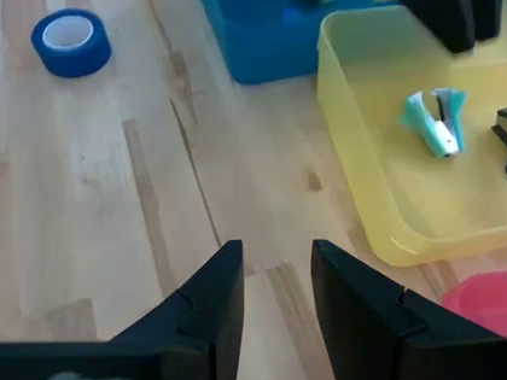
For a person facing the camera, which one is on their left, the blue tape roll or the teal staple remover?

The teal staple remover.

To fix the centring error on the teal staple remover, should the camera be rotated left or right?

Right.

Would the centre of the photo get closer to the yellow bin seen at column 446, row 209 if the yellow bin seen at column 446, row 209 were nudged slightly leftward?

Yes.

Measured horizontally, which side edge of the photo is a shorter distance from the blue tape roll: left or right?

Left.

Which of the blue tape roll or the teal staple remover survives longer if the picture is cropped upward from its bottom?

The blue tape roll.

